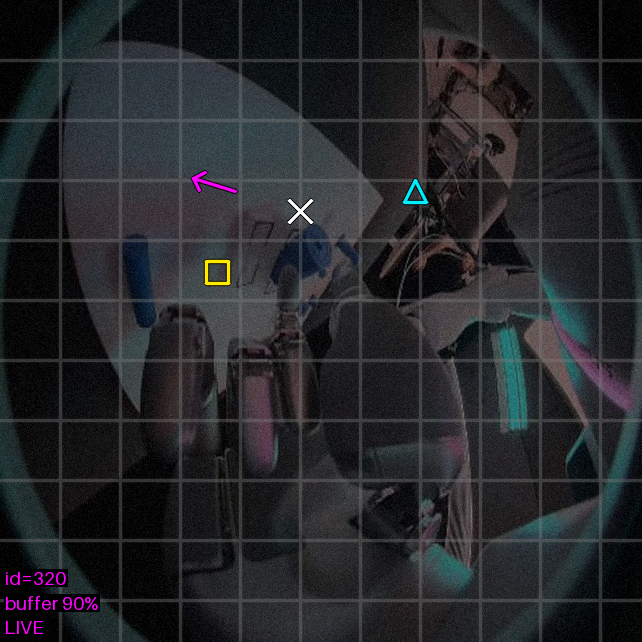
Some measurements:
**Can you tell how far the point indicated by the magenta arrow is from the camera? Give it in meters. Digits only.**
0.070

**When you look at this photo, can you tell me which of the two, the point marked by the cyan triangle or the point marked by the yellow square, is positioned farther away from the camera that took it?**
point marked by the cyan triangle

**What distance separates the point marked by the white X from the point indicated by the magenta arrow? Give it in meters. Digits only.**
0.104

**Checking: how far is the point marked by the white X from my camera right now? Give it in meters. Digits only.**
0.159

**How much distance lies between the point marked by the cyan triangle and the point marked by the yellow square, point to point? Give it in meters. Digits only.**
0.555

